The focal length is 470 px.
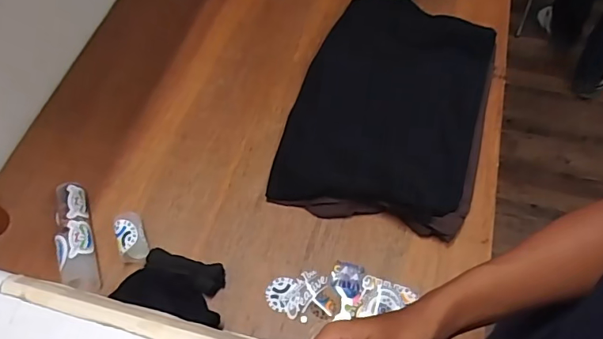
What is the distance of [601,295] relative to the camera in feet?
1.151

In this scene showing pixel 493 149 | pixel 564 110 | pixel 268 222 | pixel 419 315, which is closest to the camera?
pixel 419 315

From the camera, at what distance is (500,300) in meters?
0.394

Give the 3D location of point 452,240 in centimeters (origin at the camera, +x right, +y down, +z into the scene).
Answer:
(25.4, 12.0, 77.0)

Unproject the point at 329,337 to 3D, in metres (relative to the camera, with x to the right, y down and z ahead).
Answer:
(0.023, 0.136, 0.371)

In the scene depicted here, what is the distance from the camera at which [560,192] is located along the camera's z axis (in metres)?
1.732

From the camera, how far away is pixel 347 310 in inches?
28.41

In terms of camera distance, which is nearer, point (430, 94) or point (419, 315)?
point (419, 315)

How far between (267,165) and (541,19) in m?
1.986

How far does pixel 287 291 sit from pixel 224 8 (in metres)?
0.691

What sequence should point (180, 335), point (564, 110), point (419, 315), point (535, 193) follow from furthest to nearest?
1. point (564, 110)
2. point (535, 193)
3. point (180, 335)
4. point (419, 315)

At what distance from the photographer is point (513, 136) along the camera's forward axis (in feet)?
6.019

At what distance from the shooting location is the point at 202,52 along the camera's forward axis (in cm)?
104.3

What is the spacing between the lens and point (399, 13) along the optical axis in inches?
39.74

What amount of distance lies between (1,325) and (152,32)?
68.8cm

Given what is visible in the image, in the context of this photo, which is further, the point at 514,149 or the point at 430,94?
the point at 514,149

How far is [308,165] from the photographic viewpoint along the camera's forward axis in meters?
0.871

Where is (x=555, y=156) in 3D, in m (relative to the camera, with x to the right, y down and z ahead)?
(1.011, -0.052, 1.818)

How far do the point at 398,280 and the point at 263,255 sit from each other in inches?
9.03

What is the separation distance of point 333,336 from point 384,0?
0.850 meters

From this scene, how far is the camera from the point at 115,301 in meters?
0.594

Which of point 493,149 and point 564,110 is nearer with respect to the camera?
point 493,149

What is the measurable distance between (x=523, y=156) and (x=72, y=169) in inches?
62.08
